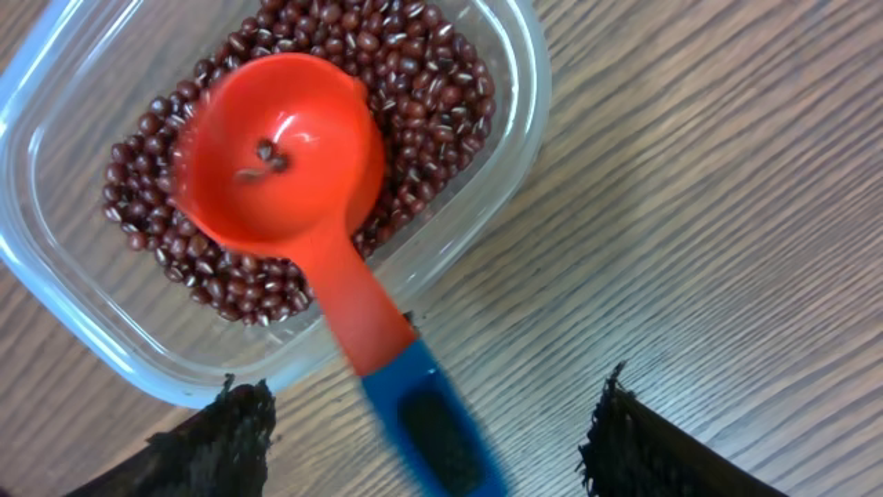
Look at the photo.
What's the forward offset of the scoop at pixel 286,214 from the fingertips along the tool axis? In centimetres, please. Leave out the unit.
7.4
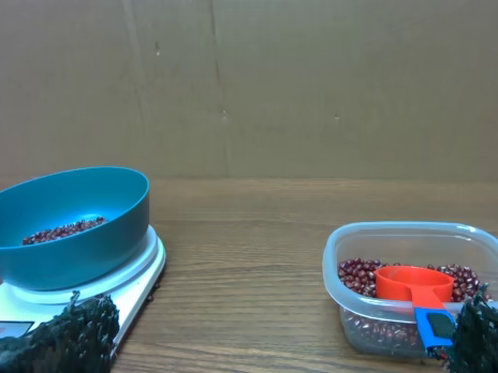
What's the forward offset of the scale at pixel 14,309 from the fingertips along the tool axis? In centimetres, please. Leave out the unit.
17.6
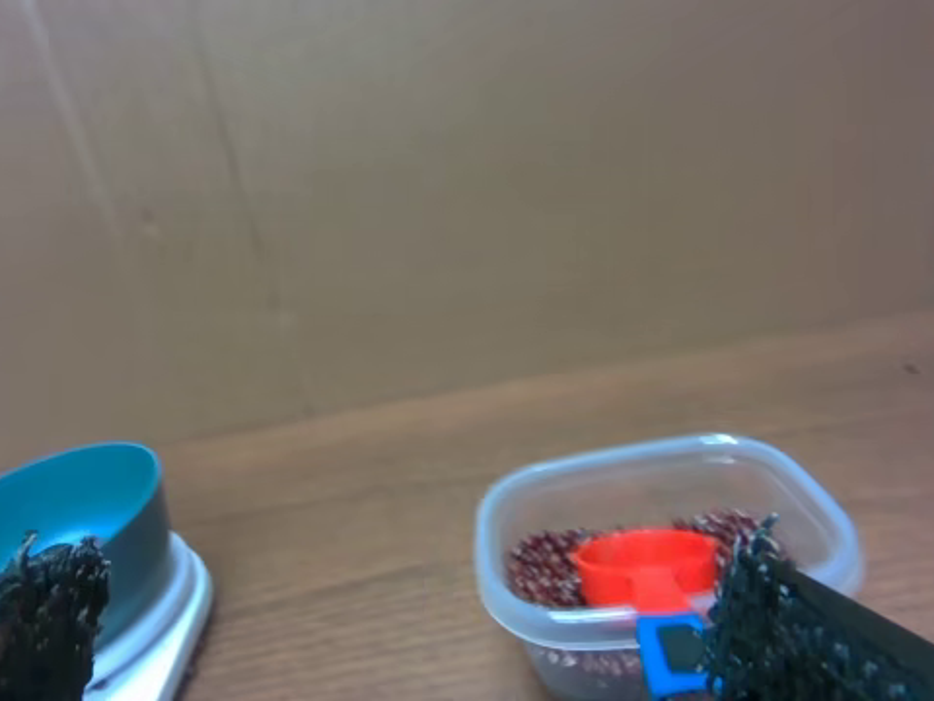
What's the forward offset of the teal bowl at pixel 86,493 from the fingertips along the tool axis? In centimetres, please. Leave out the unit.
28.3
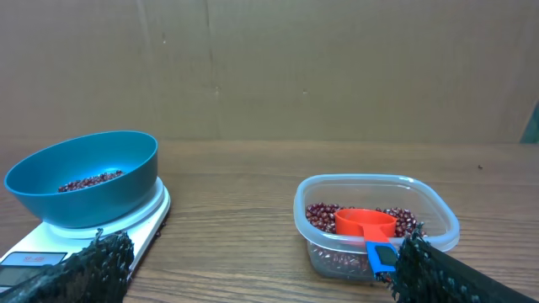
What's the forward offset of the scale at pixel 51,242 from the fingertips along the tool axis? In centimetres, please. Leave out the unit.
17.5
